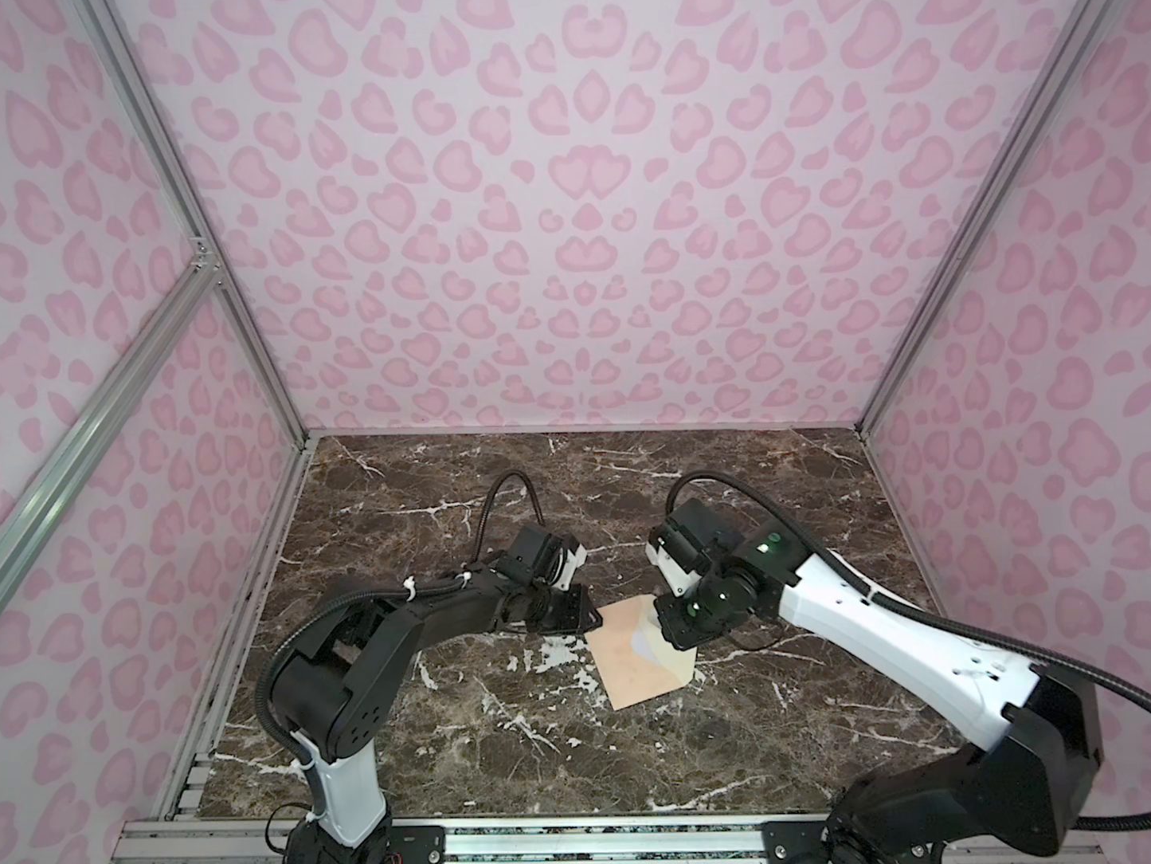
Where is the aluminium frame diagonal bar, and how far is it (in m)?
(179, 305), 0.854 m
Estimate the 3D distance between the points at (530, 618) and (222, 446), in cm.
63.4
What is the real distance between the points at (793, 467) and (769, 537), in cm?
66.8
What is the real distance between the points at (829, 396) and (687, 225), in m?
0.501
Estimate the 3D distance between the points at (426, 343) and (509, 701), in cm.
65.0
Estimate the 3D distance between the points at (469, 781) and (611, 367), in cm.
75.4
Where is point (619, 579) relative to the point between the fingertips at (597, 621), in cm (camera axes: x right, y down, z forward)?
4.4, -4.8, 9.4
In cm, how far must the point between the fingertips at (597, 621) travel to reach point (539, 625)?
13.7
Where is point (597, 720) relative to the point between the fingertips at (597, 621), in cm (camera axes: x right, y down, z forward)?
-0.5, 13.1, -5.5
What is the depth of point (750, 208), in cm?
93.5
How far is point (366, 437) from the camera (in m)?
1.232
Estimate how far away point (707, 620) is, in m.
0.661
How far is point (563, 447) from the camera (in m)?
1.209
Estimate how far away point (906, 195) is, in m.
0.912
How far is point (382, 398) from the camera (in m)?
1.208
